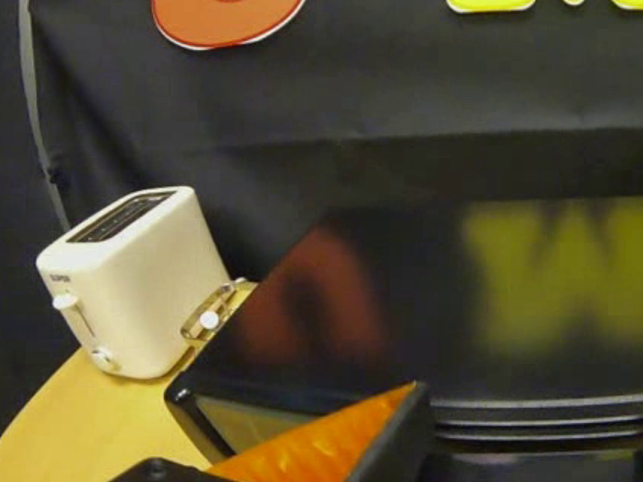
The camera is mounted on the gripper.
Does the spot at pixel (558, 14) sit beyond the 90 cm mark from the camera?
no
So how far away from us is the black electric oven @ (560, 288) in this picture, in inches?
6.8 in
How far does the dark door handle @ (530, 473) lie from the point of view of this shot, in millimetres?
121 mm
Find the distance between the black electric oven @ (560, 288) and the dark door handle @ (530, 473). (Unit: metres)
0.086 m
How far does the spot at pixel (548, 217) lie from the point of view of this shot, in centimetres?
22.5 cm
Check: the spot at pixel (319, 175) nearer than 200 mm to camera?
no
